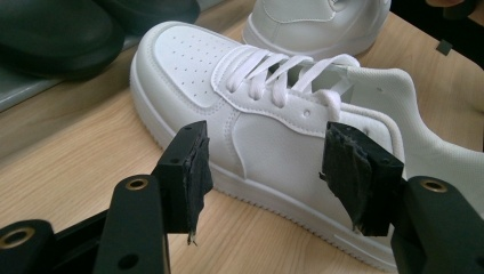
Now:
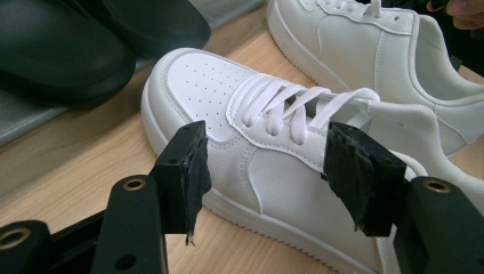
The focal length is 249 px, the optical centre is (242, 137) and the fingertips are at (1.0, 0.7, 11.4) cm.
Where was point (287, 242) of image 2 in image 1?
[272, 209]
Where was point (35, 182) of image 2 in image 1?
[26, 149]
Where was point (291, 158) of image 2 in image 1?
[273, 121]
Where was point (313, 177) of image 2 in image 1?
[294, 140]
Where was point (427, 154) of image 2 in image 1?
[405, 120]
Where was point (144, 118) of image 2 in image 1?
[133, 89]
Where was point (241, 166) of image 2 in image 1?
[225, 130]
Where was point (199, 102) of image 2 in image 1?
[185, 71]
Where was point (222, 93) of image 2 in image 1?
[207, 62]
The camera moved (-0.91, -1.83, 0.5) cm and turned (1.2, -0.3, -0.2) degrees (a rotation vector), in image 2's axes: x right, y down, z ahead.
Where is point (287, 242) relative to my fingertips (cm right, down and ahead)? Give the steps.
In image 1: (272, 209)
Lens distortion: small
Corrected for the turn = (272, 209) rotated by (-1.2, 0.3, 0.2) degrees = (273, 215)
Shift in y = 215 - 242 = -27 px
Pixels from centre = 215 - 137 = 78 px
Depth = (focal length · move down - pixels from centre · move ahead) / shift = (249 · (-1.83) - 78 · 0.5) / (-27) = (-455.67 - 39) / (-27) = -494.67 / (-27) = 18.3 cm
Right of the camera = (x - centre x) · depth / focal length = (287 - 242) · 18.3 / 249 = 3.3 cm
Down from the camera = (y - centre y) · depth / focal length = (242 - 137) · 18.3 / 249 = 7.7 cm
Offset = (right, down, depth) - fingertips = (3.3, 7.7, 18.3) - (1.0, 0.7, 11.4) = (2.3, 7.0, 6.9) cm
Between the fingers? no
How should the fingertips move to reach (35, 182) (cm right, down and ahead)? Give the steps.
In image 1: (26, 149)
Lens distortion: small
Corrected for the turn = (26, 149) rotated by (-1.2, 0.3, 0.2) degrees = (28, 153)
Shift in y = 153 - 182 = -29 px
Pixels from centre = 153 - 137 = 16 px
Depth = (focal length · move down - pixels from centre · move ahead) / shift = (249 · (-1.83) - 16 · 0.5) / (-29) = (-455.67 - 8) / (-29) = -463.67 / (-29) = 16.0 cm
Right of the camera = (x - centre x) · depth / focal length = (35 - 242) · 16.0 / 249 = -13.3 cm
Down from the camera = (y - centre y) · depth / focal length = (182 - 137) · 16.0 / 249 = 2.9 cm
Offset = (right, down, depth) - fingertips = (-13.3, 2.9, 16.0) - (1.0, 0.7, 11.4) = (-14.3, 2.2, 4.6) cm
Between the fingers? no
